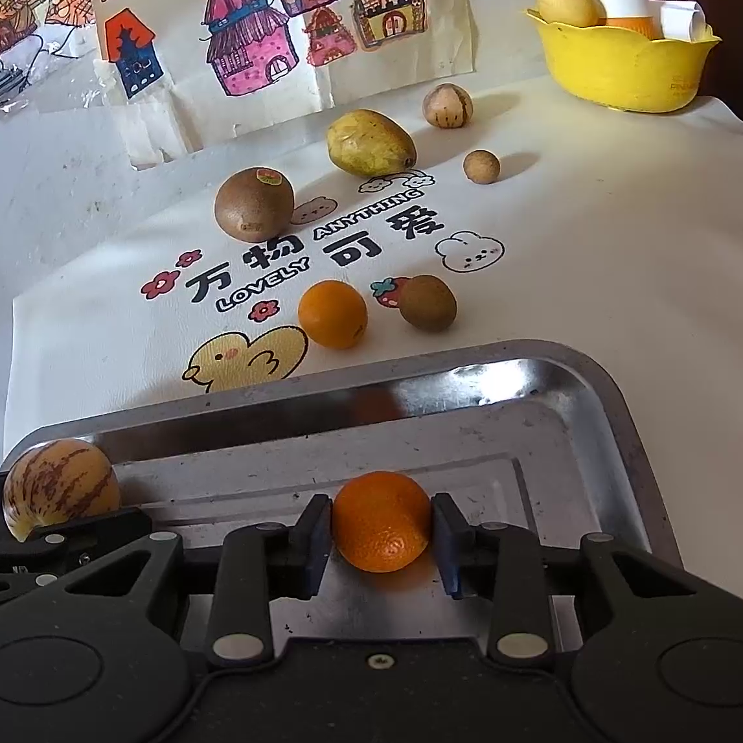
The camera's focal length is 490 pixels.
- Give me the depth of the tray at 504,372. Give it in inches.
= 7.5
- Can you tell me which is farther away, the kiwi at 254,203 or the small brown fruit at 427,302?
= kiwi
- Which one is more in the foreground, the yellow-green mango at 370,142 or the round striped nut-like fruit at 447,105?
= yellow-green mango
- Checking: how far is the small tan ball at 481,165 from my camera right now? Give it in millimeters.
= 317
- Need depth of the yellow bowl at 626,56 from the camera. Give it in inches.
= 12.5
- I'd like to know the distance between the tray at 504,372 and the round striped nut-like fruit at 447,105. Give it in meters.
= 0.320
